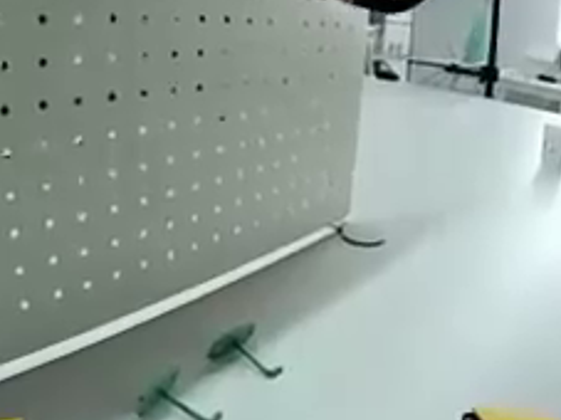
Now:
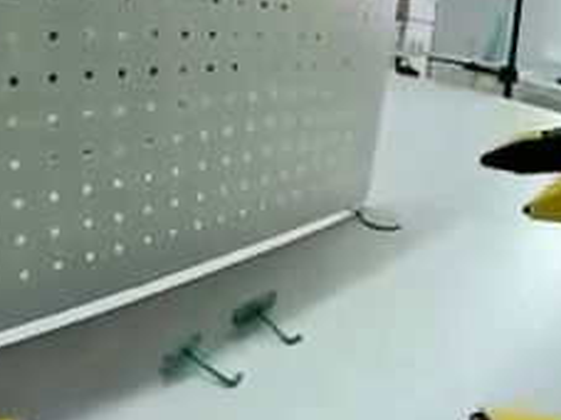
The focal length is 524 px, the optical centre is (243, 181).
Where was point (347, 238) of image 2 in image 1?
[330, 257]
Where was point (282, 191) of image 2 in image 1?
[259, 210]
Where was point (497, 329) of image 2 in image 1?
[489, 342]
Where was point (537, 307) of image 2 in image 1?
[529, 316]
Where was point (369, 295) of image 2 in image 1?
[353, 314]
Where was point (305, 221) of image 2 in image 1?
[284, 239]
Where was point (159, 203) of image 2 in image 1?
[129, 232]
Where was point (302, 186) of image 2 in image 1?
[280, 204]
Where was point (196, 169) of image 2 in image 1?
[166, 194]
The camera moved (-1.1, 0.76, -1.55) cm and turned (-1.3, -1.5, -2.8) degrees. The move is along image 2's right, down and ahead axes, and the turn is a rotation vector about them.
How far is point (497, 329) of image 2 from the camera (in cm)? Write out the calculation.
Match in image 1: (489, 342)
Lens distortion: too large to triangulate
Estimated depth ≈ 39.9 cm
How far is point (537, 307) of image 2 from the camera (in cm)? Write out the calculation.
Match in image 1: (529, 316)
Lens distortion: too large to triangulate
Estimated depth ≈ 43.2 cm
